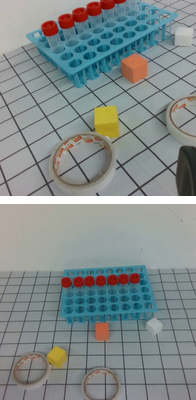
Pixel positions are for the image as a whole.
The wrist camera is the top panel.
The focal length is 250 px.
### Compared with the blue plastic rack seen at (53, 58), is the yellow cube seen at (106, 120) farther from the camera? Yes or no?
no

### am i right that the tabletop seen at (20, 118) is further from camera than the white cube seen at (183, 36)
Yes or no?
no

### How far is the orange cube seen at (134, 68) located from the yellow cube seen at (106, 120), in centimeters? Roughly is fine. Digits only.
13

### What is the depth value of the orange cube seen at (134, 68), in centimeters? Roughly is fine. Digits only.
44

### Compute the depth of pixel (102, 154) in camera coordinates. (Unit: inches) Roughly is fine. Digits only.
14

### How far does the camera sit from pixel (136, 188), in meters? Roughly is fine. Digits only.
0.31

